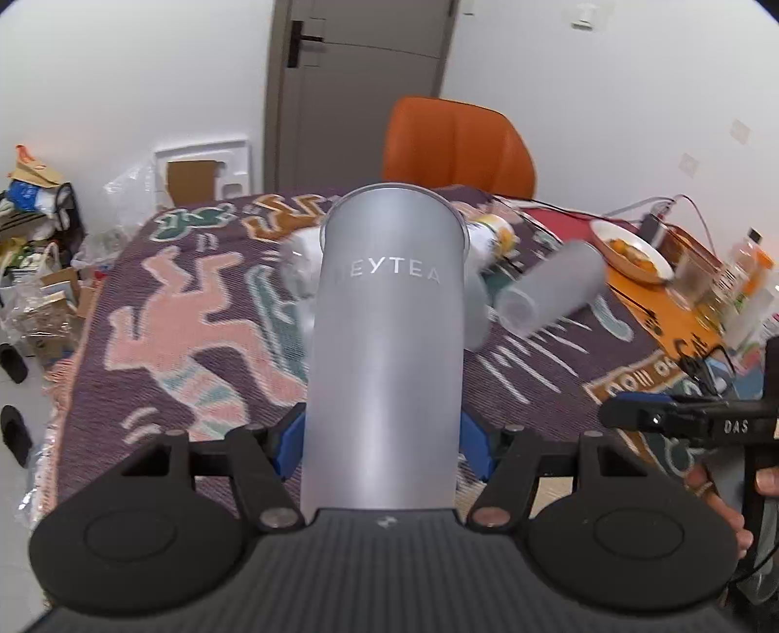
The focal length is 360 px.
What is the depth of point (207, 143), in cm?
136.8
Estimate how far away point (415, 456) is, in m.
0.106
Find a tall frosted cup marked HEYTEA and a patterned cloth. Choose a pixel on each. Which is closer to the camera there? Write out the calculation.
Tall frosted cup marked HEYTEA: at (385, 377), depth ≈ 11.4 cm
Patterned cloth: at (190, 341), depth ≈ 29.7 cm
Compare the depths: 11.4 < 29.7
Closer to the camera: tall frosted cup marked HEYTEA
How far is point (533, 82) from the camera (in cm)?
106.5
